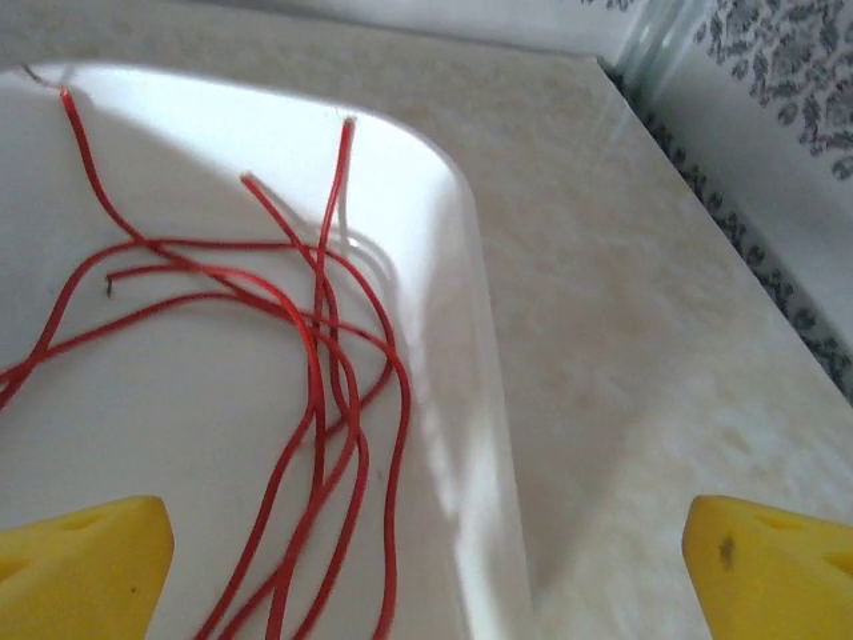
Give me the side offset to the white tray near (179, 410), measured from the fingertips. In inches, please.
Left: 3.3 inches.
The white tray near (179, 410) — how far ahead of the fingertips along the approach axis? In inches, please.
3.0 inches.
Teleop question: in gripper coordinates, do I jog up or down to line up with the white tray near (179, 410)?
Down.
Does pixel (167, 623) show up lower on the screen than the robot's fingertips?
Yes.
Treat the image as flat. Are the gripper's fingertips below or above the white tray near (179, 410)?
Below.
